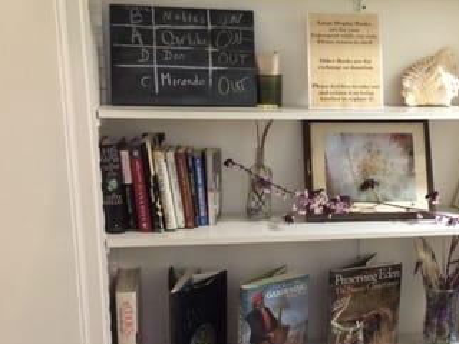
What's the 3D distance the small framed photo located at [373, 165] to the glass vase located at [439, 324]? Report lengths in centimetres.
48
What's the 3D distance the book located at [126, 326] to the hardcover book located at [197, 323]? Report lengths in centimetres.
18
What's the 3D distance the spot at [355, 208] to the spot at [443, 300]? Report lengths in centimetres.
36
